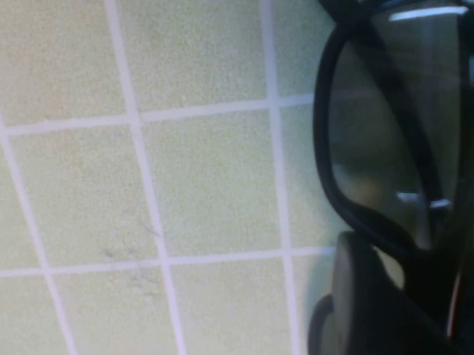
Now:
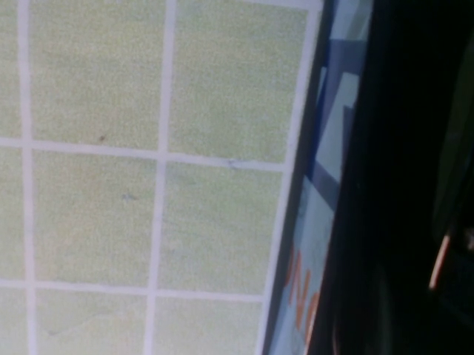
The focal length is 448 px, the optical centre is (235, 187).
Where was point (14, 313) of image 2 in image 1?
out of view
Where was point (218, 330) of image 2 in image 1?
out of view
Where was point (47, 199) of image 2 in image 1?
out of view
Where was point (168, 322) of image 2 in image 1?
out of view
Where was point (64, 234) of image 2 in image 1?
out of view
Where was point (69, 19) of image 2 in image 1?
out of view
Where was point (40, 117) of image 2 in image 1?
out of view
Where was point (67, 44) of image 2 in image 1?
out of view
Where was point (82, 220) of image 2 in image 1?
out of view
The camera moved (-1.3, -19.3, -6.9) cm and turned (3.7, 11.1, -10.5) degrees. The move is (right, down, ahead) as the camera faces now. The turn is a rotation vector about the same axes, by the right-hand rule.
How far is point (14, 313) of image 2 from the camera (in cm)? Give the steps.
Match in image 1: out of view, so can't triangulate
Estimated depth ≈ 15.1 cm
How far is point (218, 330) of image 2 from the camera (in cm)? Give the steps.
Match in image 1: out of view, so can't triangulate
Estimated depth ≈ 15.8 cm
